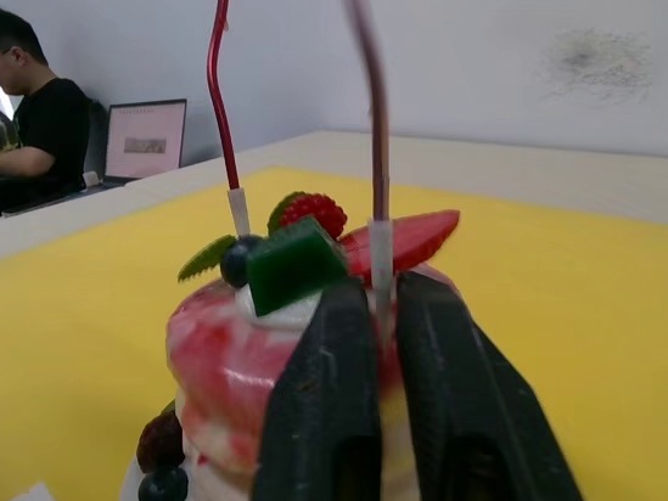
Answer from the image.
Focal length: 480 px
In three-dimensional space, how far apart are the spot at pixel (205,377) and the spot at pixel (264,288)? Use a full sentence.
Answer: In the real scene, the spot at pixel (205,377) and the spot at pixel (264,288) are separated by 2.5 centimetres, point to point.
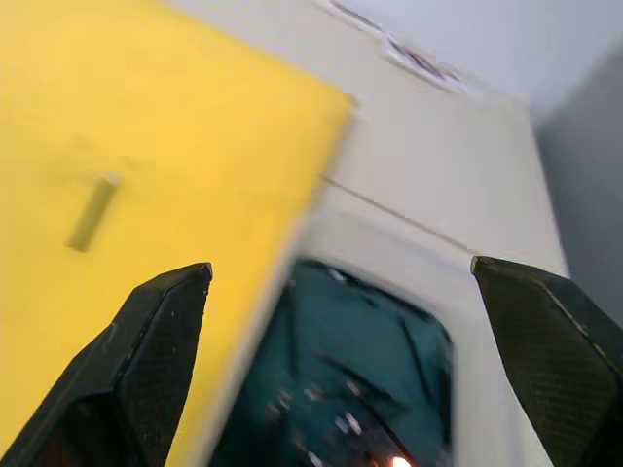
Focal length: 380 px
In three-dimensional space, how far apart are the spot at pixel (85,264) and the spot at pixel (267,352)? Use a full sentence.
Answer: In the real scene, the spot at pixel (85,264) and the spot at pixel (267,352) are separated by 11.4 centimetres, point to point.
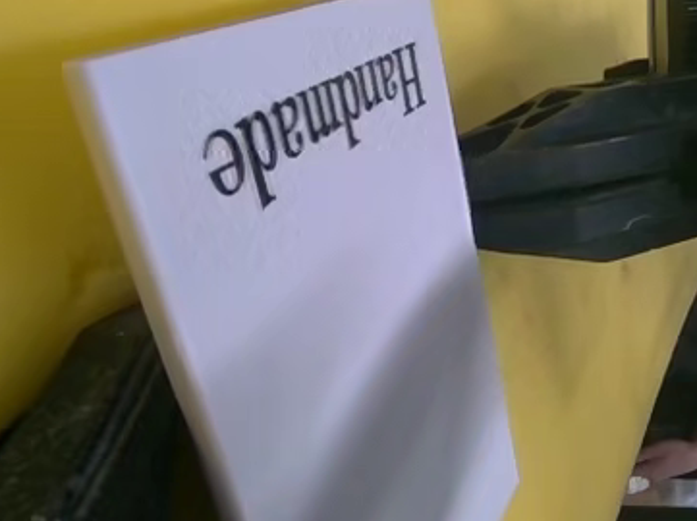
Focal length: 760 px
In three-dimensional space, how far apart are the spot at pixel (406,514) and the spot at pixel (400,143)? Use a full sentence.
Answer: In the real scene, the spot at pixel (406,514) and the spot at pixel (400,143) are separated by 4.7 centimetres, point to point.
